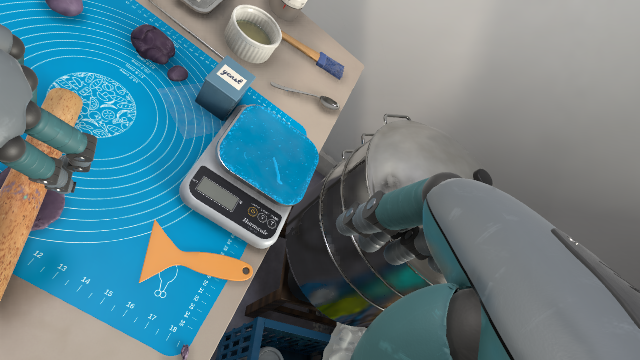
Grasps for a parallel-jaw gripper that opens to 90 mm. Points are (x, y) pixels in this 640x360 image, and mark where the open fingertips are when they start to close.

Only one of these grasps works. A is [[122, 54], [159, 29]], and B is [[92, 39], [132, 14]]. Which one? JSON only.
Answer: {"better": "A", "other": "misses"}

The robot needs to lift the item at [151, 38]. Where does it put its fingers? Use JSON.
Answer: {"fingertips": [[128, 31], [173, 64]]}

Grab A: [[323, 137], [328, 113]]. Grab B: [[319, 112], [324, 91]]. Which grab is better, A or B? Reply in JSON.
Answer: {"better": "B", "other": "misses"}

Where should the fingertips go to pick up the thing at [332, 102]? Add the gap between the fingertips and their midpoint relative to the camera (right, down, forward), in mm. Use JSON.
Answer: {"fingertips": [[310, 94], [345, 112]], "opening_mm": 78, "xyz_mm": [16, -142, 734]}

